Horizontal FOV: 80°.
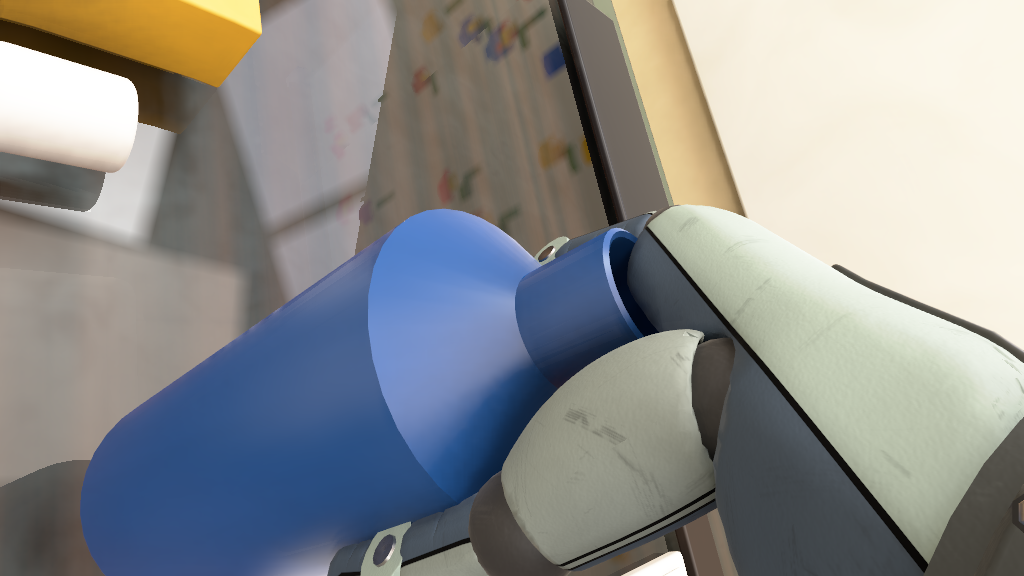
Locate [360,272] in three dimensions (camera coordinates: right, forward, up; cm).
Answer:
(-2.8, 11.4, 0.3)

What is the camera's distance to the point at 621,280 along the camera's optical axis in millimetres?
124

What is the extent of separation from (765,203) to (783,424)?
1.595 meters

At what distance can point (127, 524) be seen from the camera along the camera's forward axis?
0.159 meters

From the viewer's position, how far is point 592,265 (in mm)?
104

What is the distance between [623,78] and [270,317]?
749mm

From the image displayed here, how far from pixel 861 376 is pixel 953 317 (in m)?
0.019

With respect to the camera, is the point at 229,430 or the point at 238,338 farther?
the point at 238,338

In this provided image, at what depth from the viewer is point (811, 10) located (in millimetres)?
1489

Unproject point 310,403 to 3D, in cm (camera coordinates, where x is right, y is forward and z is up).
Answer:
(-3.7, 11.2, -2.1)

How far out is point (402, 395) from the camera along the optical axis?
0.102 m

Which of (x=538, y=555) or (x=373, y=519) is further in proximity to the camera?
(x=373, y=519)

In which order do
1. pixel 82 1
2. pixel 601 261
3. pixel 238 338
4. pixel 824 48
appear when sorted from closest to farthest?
pixel 601 261 < pixel 238 338 < pixel 82 1 < pixel 824 48

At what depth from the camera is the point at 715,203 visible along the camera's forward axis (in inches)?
65.41

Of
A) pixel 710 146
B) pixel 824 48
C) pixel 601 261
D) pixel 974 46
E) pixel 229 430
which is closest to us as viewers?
pixel 601 261

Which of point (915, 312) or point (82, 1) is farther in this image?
point (82, 1)

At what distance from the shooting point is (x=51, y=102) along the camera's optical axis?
24.5cm

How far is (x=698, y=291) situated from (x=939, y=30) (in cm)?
160.7

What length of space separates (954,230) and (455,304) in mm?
1482

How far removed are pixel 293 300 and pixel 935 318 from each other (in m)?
0.119

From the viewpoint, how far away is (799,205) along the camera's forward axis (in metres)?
1.468

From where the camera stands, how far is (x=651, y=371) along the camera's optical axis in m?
0.080

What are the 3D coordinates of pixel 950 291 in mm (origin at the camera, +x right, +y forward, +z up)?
(906, 1256, -7)
